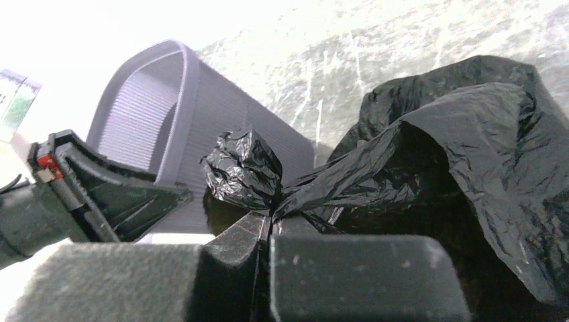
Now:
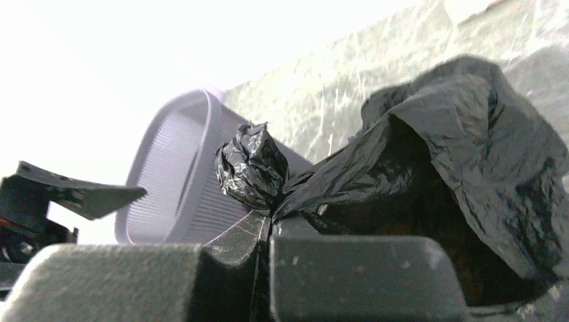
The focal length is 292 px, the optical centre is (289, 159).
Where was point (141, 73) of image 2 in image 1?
[93, 24]
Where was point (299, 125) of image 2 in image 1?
[283, 89]
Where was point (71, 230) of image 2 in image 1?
hidden
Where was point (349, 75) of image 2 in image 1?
[340, 35]
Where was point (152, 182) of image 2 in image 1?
[117, 152]
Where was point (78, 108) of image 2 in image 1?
[12, 62]
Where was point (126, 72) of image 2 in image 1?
[74, 22]
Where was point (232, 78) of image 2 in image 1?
[202, 36]
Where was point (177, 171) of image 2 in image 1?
[147, 139]
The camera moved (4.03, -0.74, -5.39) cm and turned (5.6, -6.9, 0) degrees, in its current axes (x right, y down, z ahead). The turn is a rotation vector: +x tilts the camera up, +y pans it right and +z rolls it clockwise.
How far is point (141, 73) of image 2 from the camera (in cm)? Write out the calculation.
Match in image 1: (93, 24)
Lens distortion: small
Without the rotation = (93, 24) rotated by (-5.6, 6.9, 0) degrees = (146, 65)
Parallax in y = 65 - 73 = -8 px, too small to triangulate
Depth by eye: about 87.7 cm
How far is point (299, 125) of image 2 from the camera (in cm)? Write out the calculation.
Match in image 1: (283, 89)
Lens distortion: small
Without the rotation = (283, 89) rotated by (-5.6, 6.9, 0) degrees = (318, 118)
Parallax in x = 318 - 299 = 19 px
Pixels from centre = 318 - 289 = 29 px
Depth = (focal length * move right - pixels from centre * move ahead) / parallax = (292 * 4.03 - 29 * (-5.39)) / 19 = (1176.76 - (-156.31)) / 19 = 1333.07 / 19 = 70.2 cm
